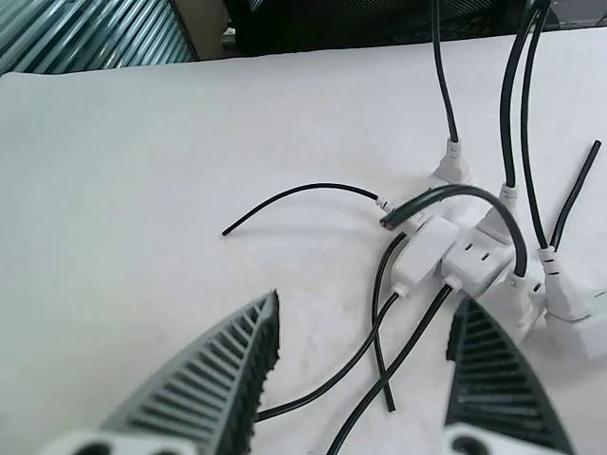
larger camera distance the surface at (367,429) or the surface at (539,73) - the surface at (539,73)
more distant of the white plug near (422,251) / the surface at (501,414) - the white plug near (422,251)
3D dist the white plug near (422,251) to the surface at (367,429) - 3.8 inches
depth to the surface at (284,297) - 10.2 inches
